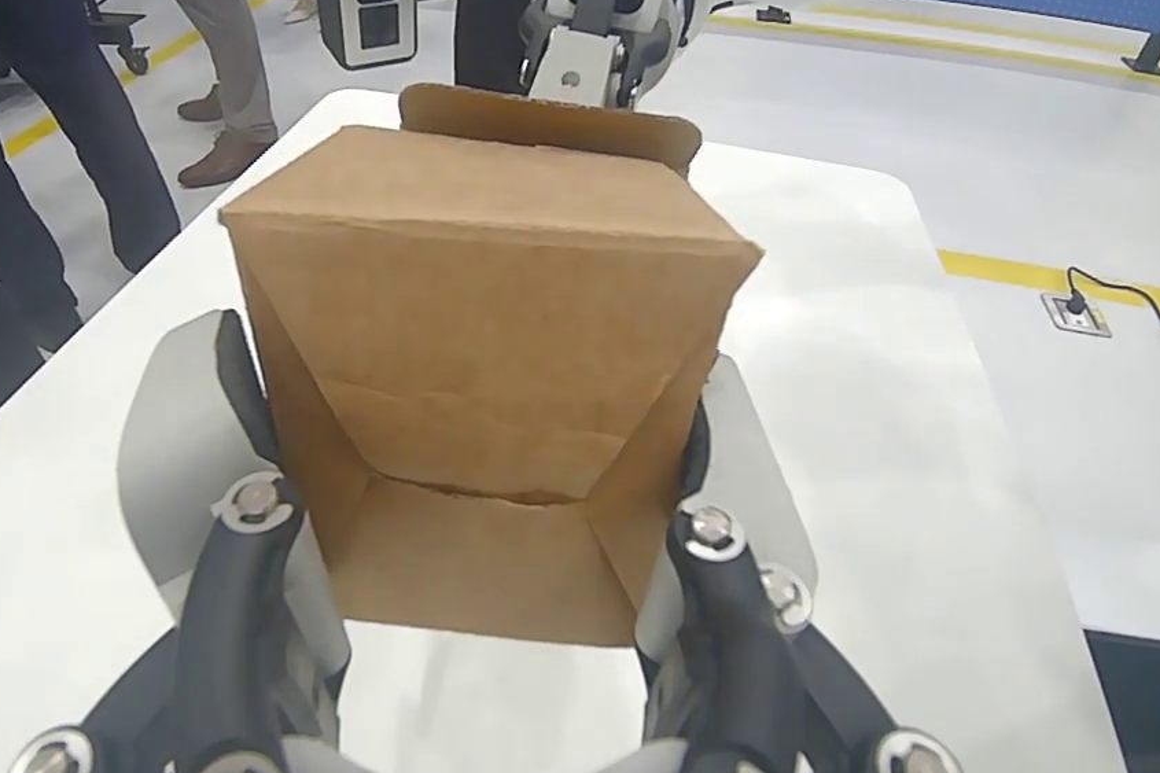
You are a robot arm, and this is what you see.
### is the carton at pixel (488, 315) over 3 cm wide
yes

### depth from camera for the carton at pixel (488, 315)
The depth is 9.0 cm.

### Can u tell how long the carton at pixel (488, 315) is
I'd put the carton at pixel (488, 315) at 10.4 cm.

